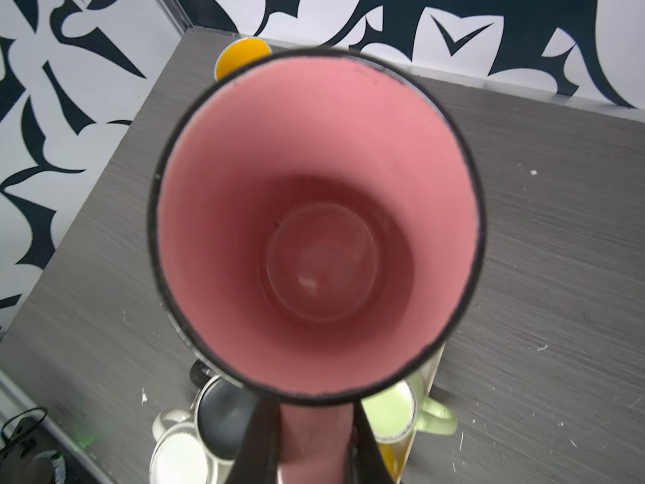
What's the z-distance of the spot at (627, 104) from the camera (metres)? 0.381
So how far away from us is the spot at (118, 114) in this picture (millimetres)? 598
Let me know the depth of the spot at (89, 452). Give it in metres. 0.394
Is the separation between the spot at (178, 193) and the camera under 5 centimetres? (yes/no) No.
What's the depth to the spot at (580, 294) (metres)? 0.317
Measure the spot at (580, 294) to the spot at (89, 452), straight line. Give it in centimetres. 68.9
